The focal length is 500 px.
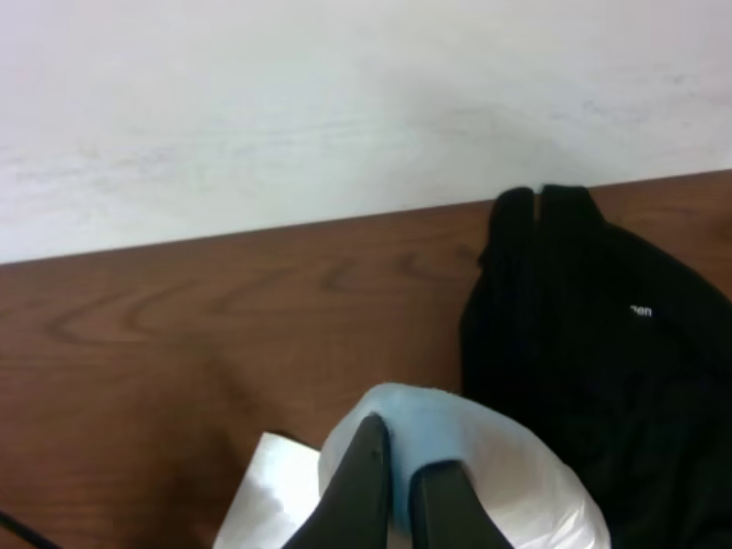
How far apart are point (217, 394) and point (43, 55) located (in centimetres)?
35.3

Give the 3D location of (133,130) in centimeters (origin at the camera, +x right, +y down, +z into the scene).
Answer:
(-23.0, -14.3, 50.6)

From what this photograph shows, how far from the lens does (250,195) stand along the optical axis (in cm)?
60.0

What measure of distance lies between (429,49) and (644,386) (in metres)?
0.389

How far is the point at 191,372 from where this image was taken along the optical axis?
1.855ft

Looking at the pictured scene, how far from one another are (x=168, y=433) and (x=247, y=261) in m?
0.218

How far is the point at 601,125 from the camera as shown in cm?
54.1

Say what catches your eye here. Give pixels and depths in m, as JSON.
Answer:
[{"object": "white wall", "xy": [375, 90], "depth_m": 0.484}]

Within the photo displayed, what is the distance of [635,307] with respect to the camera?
52.9 centimetres

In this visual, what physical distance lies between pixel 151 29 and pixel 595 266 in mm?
504

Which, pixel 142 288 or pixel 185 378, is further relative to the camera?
pixel 142 288

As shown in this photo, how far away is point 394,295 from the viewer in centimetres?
58.6

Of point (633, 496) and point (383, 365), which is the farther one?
point (383, 365)

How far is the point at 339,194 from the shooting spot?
0.612m

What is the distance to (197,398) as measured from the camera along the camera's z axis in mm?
550

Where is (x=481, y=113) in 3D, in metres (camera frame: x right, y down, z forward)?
(0.123, -0.171, 0.517)

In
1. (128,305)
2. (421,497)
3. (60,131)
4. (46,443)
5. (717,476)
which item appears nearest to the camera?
(421,497)

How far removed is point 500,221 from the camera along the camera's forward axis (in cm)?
60.5
